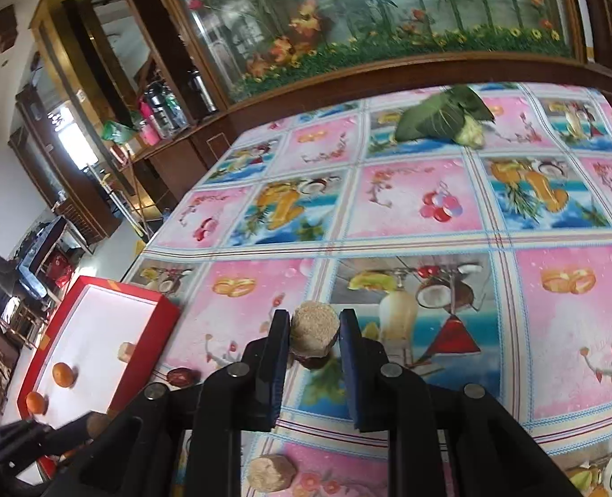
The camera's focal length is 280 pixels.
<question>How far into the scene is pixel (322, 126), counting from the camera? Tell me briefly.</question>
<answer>Roughly 442 millimetres from the viewpoint.</answer>
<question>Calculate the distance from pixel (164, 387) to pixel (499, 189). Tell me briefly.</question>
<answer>294 millimetres or so.</answer>
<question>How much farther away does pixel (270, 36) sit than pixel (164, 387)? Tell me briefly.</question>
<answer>I'd say 922 millimetres.</answer>
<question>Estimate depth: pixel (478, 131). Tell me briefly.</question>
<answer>Estimated at 257 millimetres.</answer>
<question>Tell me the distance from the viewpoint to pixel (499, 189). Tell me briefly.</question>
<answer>It's about 217 millimetres away.</answer>
